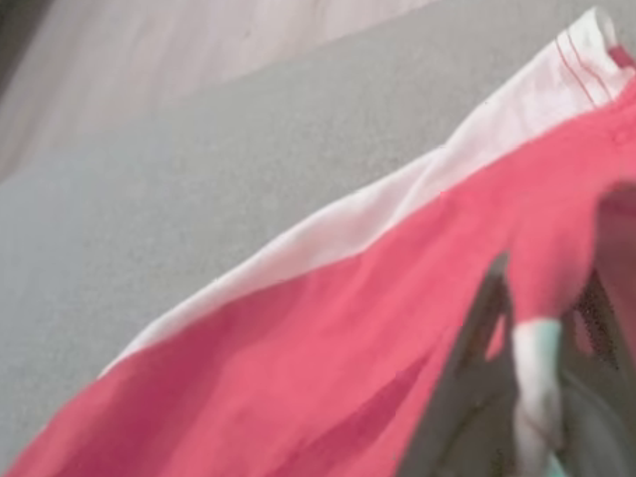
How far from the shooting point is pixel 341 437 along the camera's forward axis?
196 mm

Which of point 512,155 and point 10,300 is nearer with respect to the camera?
point 512,155

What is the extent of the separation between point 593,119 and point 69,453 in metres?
0.197

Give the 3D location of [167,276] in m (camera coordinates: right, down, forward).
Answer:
(-0.062, 0.016, 0.329)

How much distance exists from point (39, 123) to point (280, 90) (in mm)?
1615

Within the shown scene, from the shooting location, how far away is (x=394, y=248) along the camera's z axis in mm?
219

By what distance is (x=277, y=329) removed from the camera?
241mm

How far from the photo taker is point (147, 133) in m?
0.444

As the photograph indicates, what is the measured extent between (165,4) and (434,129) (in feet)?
5.014

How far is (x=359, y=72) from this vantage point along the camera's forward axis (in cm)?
31.5

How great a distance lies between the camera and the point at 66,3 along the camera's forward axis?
216.4 cm

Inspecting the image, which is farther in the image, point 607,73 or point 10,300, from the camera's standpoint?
point 10,300

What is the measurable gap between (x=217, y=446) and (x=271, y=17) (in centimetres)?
115.1

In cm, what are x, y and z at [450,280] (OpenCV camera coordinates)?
(3.7, 1.2, 19.7)

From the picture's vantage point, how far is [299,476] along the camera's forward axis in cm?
20.1

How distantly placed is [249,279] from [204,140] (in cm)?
15.1

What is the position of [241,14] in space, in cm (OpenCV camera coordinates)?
(-13.8, -42.1, 137.8)

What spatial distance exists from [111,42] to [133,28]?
0.296 feet

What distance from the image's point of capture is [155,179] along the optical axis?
0.393m

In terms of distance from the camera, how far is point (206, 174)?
357mm
